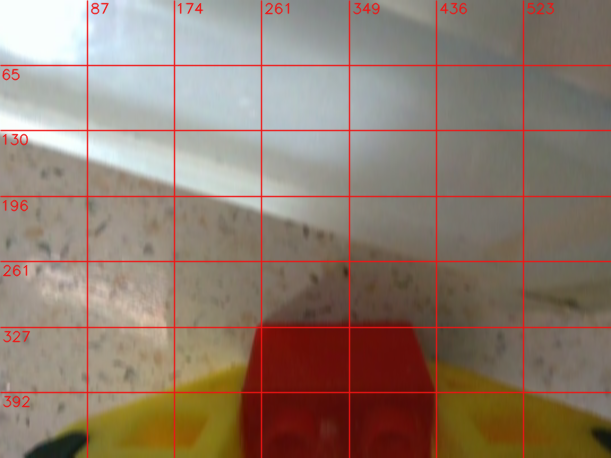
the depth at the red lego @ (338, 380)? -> ~2.9 inches
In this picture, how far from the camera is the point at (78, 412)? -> ~3.8 inches
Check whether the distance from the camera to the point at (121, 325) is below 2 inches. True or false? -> false
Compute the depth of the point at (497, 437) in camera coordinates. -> ~2.7 inches
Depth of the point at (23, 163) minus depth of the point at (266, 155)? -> ~1.1 inches
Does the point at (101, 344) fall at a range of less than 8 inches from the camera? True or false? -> true
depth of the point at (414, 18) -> ~2.6 inches
